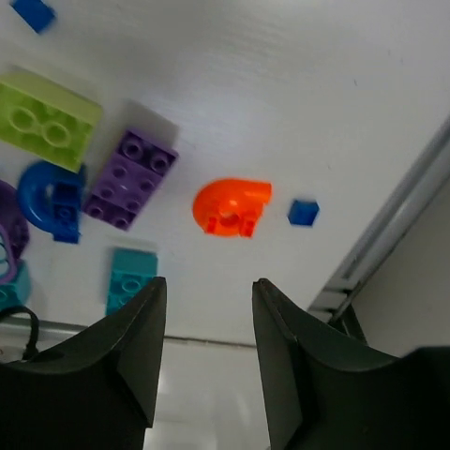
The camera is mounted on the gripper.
1. To slide the lime green brick at (36, 114) away from the centre of the photo, which side of it should I push, left or right?
Right
2. If a printer prints this photo starting from its top edge, which of the orange lego at (230, 203) or the lime green brick at (36, 114) gets printed first?
The lime green brick
3. If you stood in front of the camera facing into its lens, which hand would be on the side of the small blue brick at (303, 215): left or right?
Left
4. If a zoomed-in crop is centered on the lime green brick at (36, 114) and I want it on the small blue brick at (303, 215) instead, which way do I slide the crop, left or right?
Right
